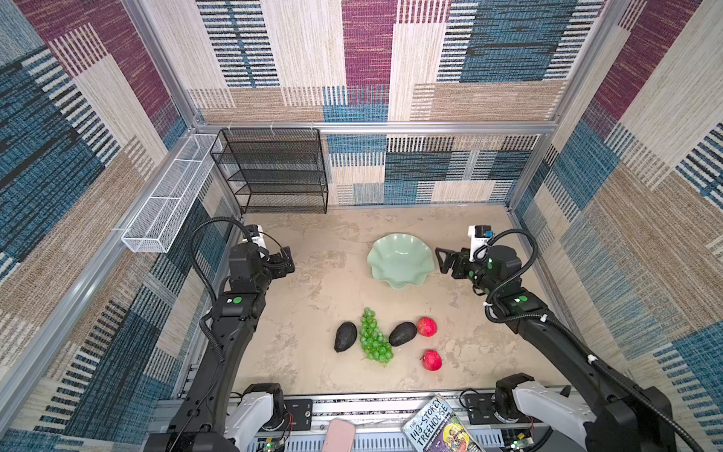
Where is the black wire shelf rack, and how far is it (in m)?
(268, 170), 1.125 m
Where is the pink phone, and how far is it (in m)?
(340, 435), 0.701 m
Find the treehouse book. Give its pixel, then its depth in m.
(436, 427), 0.709 m
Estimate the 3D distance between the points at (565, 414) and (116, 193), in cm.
103.4
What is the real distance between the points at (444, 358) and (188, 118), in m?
1.084
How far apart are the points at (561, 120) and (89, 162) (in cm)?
129.0
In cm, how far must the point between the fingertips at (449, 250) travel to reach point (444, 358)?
31.7
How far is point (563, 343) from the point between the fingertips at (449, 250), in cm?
36.6
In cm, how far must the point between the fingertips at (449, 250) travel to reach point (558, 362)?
37.7
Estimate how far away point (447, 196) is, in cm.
125.0
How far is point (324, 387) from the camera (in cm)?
79.4
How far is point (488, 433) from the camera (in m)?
0.721
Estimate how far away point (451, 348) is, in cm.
85.6
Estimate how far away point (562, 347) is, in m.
0.493
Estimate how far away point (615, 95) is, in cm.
74.2
